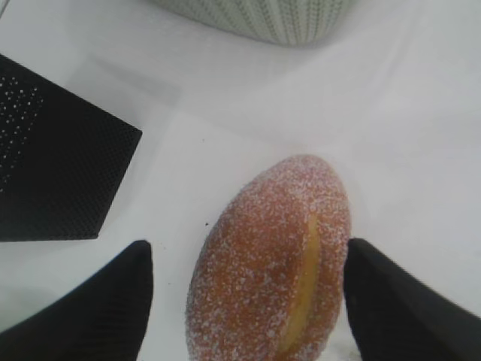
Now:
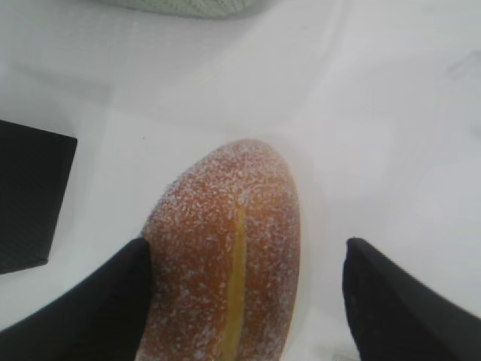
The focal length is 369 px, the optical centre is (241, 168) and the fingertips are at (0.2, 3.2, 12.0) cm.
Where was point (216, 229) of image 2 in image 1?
[296, 230]
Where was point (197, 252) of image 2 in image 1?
[280, 247]
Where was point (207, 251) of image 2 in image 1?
[288, 247]
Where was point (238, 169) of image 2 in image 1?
[307, 180]
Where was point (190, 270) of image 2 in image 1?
[274, 261]
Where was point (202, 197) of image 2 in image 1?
[283, 200]
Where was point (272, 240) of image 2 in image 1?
[341, 245]
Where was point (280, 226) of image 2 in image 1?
[346, 234]
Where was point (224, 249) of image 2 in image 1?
[301, 247]
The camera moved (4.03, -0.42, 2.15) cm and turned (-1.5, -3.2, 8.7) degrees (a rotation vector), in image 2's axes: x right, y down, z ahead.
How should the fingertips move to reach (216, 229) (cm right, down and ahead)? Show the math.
In image 1: (296, 230)
Lens distortion: small
Without the rotation = (296, 230) rotated by (1.5, 3.2, -8.7) degrees = (325, 210)
Disparity in x = 325 - 216 = 109 px
Pixels from centre = 325 - 241 = 84 px
Depth = (focal length * move right - pixels from centre * move ahead) / disparity = (369 * 4.03 - 84 * 2.15) / 109 = (1487.07 - 180.6) / 109 = 1306.47 / 109 = 12.0 cm
Right of the camera = (x - centre x) * depth / focal length = (216 - 241) * 12.0 / 369 = -0.8 cm
Down from the camera = (y - centre y) * depth / focal length = (229 - 168) * 12.0 / 369 = 2.0 cm
From the fingertips = (right, down, depth) - fingertips = (-0.8, 2.0, 12.0) - (0.2, 3.2, 12.0) = (-1.0, -1.2, 0.0) cm
Between the fingers? maybe
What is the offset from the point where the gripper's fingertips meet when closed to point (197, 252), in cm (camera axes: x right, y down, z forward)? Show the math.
In image 1: (280, 247)
Lens distortion: small
Without the rotation = (280, 247) rotated by (1.5, 3.2, -8.7) degrees = (312, 229)
Disparity in x = 312 - 197 = 115 px
Pixels from centre = 312 - 241 = 71 px
Depth = (focal length * move right - pixels from centre * move ahead) / disparity = (369 * 4.03 - 71 * 2.15) / 115 = (1487.07 - 152.65) / 115 = 1334.42 / 115 = 11.6 cm
Right of the camera = (x - centre x) * depth / focal length = (197 - 241) * 11.6 / 369 = -1.4 cm
Down from the camera = (y - centre y) * depth / focal length = (252 - 168) * 11.6 / 369 = 2.6 cm
From the fingertips = (right, down, depth) - fingertips = (-1.4, 2.6, 11.6) - (0.2, 3.2, 12.0) = (-1.6, -0.6, -0.4) cm
Between the fingers? yes
